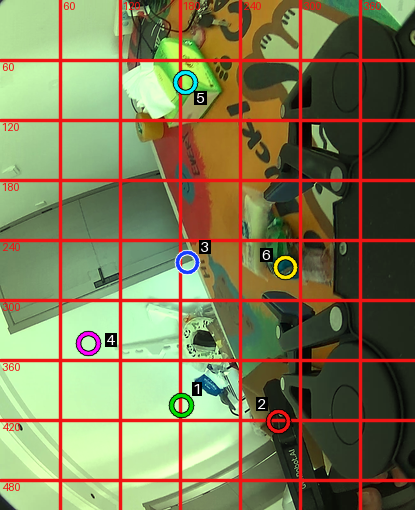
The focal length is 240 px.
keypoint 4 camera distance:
169.3 cm
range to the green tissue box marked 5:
26.8 cm
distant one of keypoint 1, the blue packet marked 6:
Keypoint 1
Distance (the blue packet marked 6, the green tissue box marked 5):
28.4 cm
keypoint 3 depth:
210.3 cm
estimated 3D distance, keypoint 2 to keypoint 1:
229.1 cm
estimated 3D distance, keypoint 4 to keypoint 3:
112.8 cm
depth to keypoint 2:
14.0 cm
